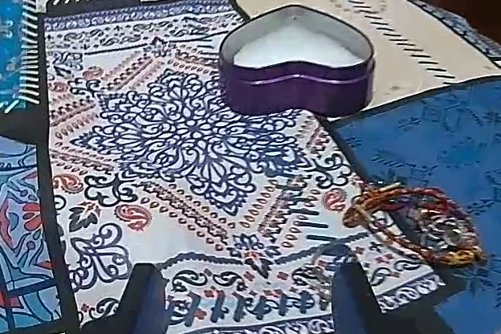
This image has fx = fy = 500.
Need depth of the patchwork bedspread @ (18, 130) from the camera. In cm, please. 26.5
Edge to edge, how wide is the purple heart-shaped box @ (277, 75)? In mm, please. 100
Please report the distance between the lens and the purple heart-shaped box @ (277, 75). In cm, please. 30.1
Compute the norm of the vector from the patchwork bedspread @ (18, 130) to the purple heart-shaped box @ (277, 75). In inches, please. 6.3
